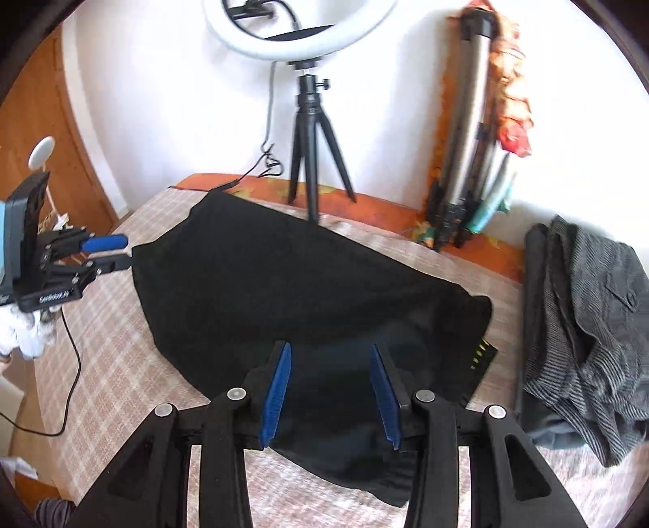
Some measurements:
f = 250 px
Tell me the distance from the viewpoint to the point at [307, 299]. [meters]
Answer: 0.255 meters
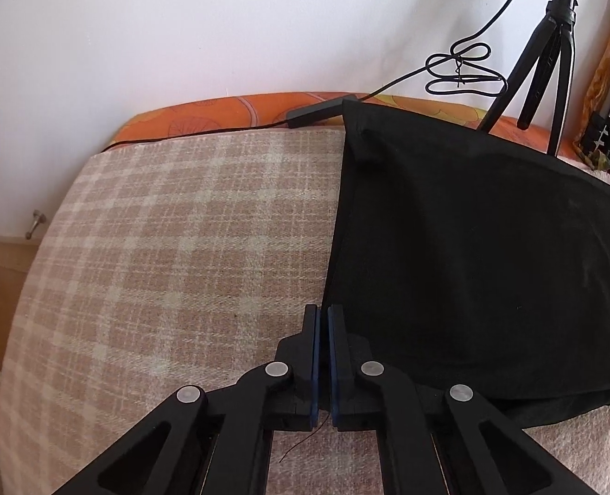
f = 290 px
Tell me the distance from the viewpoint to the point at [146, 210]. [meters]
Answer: 0.191 meters
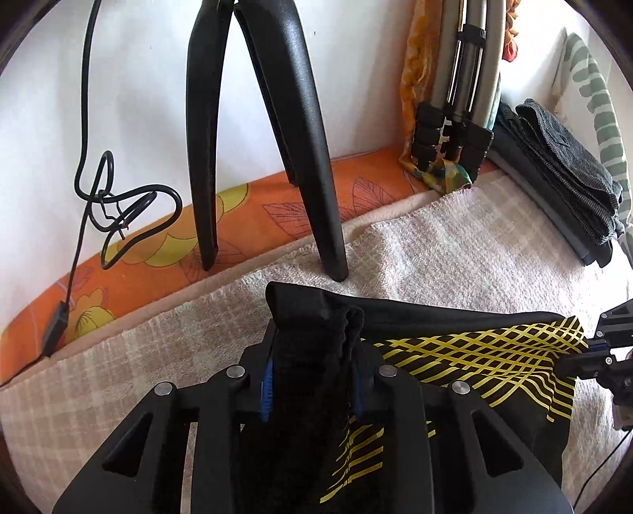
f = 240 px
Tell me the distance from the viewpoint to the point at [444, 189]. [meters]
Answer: 0.195 meters
